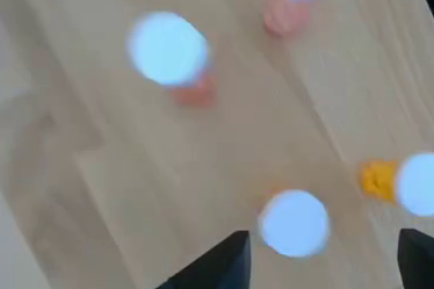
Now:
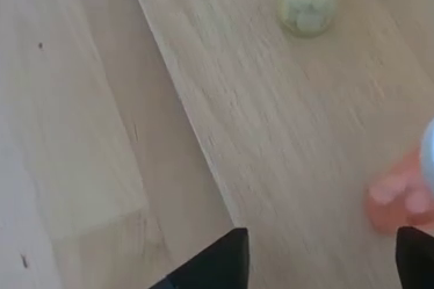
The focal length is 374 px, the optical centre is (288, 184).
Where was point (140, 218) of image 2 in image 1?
[34, 93]
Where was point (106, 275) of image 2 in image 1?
[14, 133]
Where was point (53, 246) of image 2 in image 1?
out of view
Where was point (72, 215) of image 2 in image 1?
out of view
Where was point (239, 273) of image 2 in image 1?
on the gripper
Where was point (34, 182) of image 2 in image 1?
out of view
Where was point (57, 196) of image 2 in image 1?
out of view
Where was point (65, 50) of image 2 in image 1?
out of view
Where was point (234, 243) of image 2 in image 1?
on the gripper
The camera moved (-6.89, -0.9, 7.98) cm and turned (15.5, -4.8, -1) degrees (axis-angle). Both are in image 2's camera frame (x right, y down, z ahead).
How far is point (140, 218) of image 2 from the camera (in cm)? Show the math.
In image 1: (34, 93)
Lens distortion: small
With the camera's turn undone = (34, 93) rotated by (-15.5, 4.8, 1) degrees = (84, 194)
Parallax in x = 84 - 140 = -56 px
Pixels from centre = 84 - 288 = -204 px
Depth = (focal length · move right - pixels from centre · move ahead) / parallax = (374 · (-6.89) - (-204) · 7.98) / (-56) = (-2576.86 - (-1627.92)) / (-56) = -948.94 / (-56) = 16.9 cm
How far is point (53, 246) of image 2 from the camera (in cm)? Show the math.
In image 1: out of view, so can't triangulate
Depth by eye ≈ 15.7 cm
